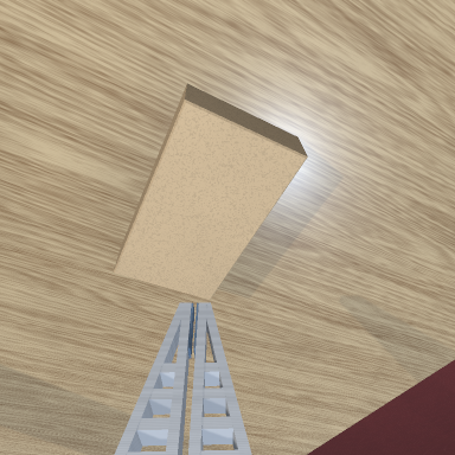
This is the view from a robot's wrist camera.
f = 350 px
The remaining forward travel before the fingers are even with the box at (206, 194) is 2 in.
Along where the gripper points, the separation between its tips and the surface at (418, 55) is 3 in.
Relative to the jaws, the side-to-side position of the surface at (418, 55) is 4 in to the right.
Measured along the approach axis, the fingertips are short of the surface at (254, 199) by 2 in.
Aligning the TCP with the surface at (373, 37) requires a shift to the right.
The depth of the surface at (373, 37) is 6 in.
